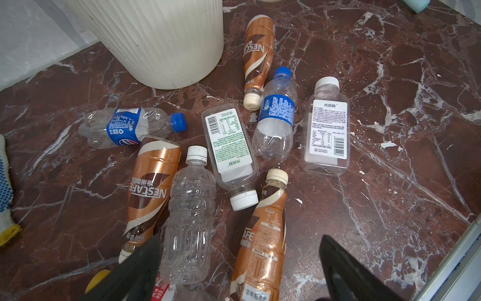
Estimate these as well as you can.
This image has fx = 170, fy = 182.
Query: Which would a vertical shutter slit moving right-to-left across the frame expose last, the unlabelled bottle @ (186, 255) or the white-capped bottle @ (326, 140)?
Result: the unlabelled bottle
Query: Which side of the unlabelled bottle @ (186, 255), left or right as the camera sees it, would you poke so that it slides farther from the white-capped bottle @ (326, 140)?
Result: right
